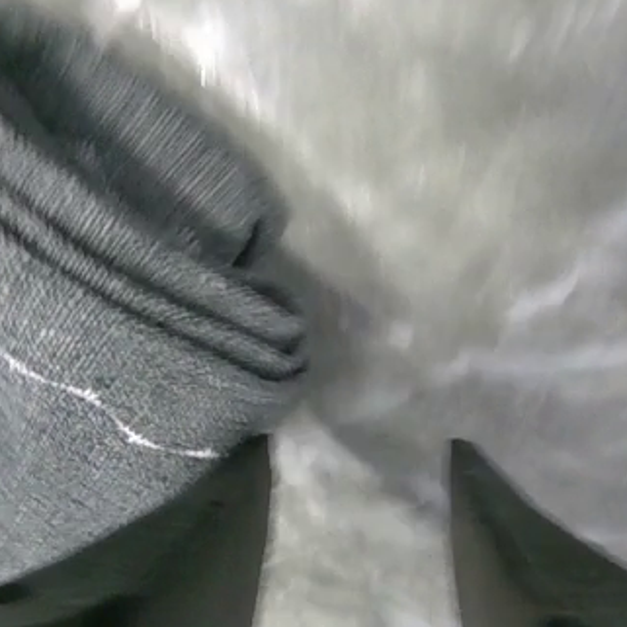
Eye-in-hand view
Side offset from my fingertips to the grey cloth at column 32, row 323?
Best guess: 51 mm left.
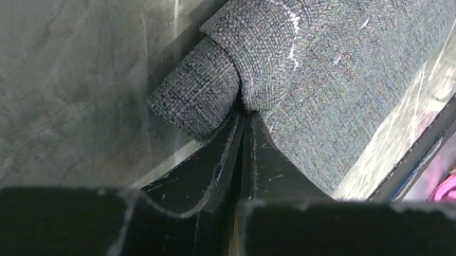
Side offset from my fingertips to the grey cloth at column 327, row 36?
Best guess: 33 mm right.
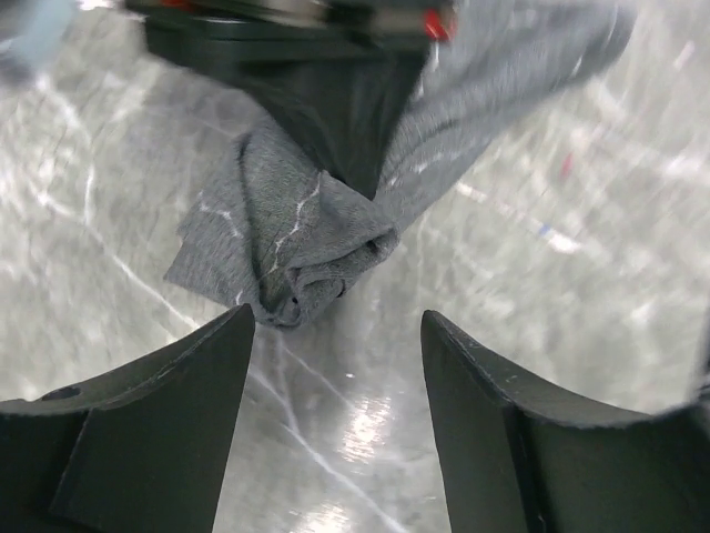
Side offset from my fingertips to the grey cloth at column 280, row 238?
Best guess: 33 mm left.
